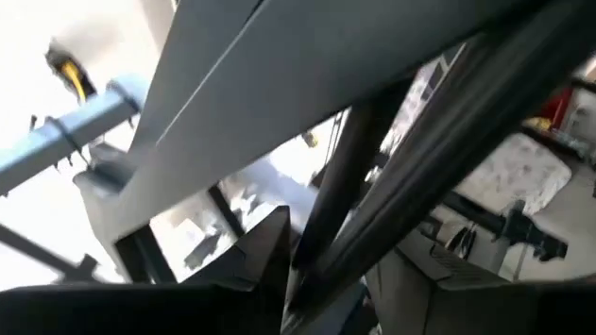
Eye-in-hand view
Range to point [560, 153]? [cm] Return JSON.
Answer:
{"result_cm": 225}
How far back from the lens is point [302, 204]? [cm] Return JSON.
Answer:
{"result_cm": 20}
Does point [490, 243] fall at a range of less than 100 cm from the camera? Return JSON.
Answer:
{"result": true}
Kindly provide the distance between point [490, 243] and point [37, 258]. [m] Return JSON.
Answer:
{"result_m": 1.58}
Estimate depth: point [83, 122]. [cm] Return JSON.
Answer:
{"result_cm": 23}
